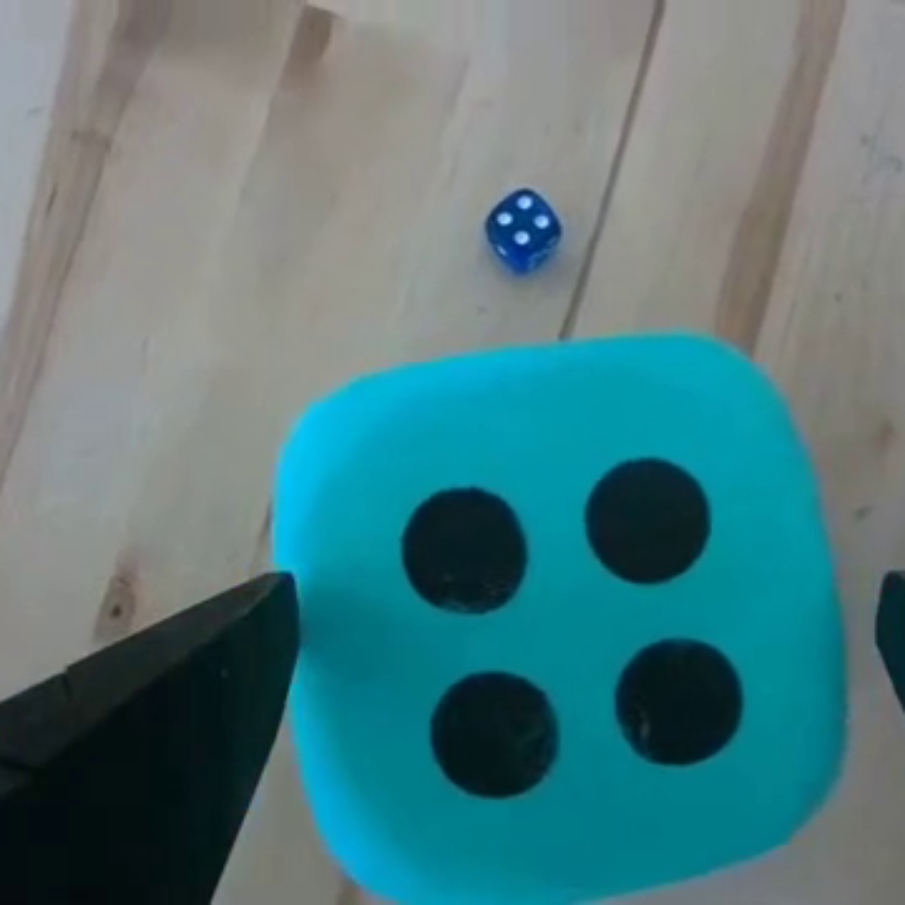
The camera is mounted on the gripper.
**Question:** Would the tiny blue die located at (524, 224) take up more of the picture if it were relocated to the teal die located at (551, 549)'s position?
**Answer:** yes

**Question:** In a depth image where larger numbers mean farther from the camera, which would have the smaller value, the teal die located at (551, 549) or the tiny blue die located at (524, 224)?
**Answer:** the teal die

